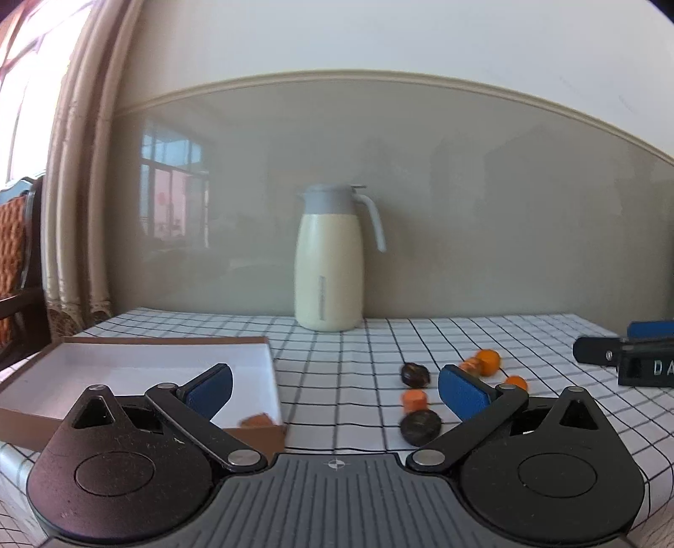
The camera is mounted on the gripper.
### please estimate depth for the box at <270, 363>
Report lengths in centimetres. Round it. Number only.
34

